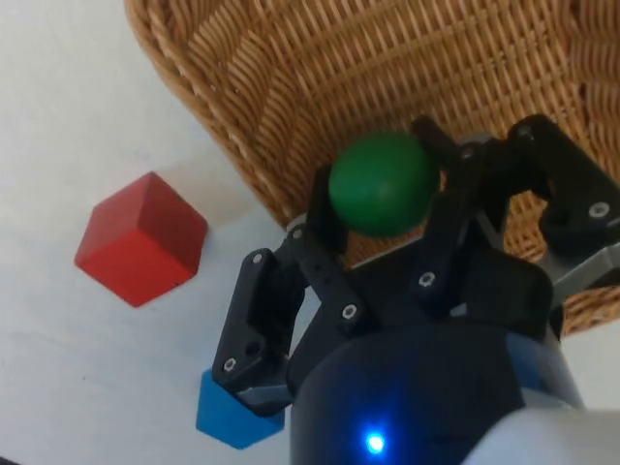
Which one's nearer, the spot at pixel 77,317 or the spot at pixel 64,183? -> the spot at pixel 64,183
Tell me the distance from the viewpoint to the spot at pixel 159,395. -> 51.2 cm
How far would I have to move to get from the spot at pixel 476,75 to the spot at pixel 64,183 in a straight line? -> 24.1 cm
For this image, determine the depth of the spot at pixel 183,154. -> 34.0 cm
